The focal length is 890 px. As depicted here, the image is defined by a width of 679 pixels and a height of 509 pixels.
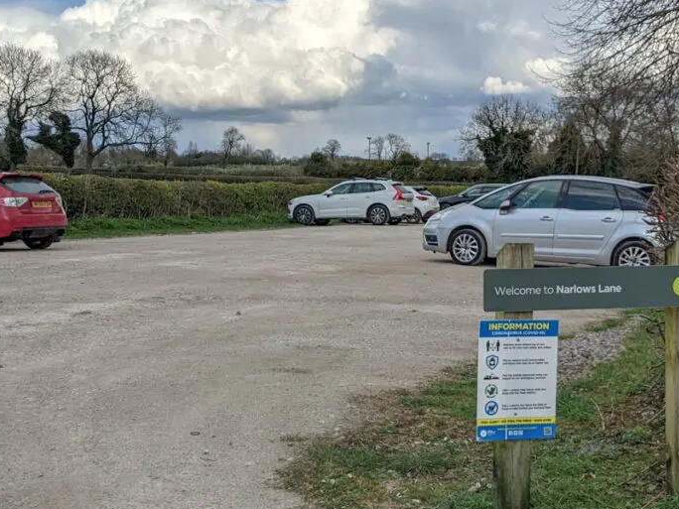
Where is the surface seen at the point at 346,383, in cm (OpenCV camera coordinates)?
(5, 99, 695)

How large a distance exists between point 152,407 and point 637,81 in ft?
53.0

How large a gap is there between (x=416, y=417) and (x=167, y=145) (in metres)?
72.5

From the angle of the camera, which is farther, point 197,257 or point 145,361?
point 197,257

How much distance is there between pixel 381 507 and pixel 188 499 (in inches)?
37.8

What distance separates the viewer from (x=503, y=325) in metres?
3.94

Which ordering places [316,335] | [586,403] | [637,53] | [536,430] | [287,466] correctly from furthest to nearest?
[637,53], [316,335], [586,403], [287,466], [536,430]

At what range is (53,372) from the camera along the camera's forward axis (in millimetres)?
6991

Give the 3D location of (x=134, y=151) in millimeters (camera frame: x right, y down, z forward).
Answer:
(-18223, -9173, 77982)

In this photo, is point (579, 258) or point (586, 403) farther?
point (579, 258)

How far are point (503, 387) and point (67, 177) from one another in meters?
22.6

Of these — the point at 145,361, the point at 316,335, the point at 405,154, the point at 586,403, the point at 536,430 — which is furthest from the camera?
the point at 405,154

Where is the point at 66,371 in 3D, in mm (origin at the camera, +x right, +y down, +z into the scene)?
(-2183, 937, 7028)

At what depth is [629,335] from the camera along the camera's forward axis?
9.00 m

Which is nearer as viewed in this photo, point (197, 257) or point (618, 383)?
point (618, 383)

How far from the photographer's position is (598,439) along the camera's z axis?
17.2 feet

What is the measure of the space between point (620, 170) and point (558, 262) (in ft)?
132

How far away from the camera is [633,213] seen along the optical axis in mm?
14001

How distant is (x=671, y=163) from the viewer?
5.40 m

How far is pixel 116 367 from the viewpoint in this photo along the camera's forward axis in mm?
7218

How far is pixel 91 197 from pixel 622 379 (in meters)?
21.0

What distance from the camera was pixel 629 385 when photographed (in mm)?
6329

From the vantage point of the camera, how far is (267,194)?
33.7 m
